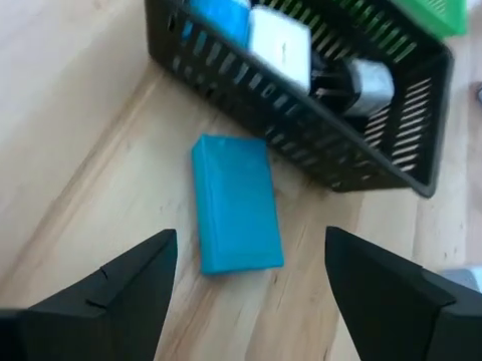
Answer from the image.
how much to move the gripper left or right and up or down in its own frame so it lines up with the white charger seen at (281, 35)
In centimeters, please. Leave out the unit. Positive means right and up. [+2.0, +7.0]
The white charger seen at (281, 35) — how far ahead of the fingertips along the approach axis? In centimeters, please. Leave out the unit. 8.9
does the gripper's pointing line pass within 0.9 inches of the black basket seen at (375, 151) no
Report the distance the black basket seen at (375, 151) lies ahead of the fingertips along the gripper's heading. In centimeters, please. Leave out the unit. 3.6
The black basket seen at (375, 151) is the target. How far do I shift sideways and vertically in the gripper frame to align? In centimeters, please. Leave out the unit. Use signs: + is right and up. [+5.3, +2.2]
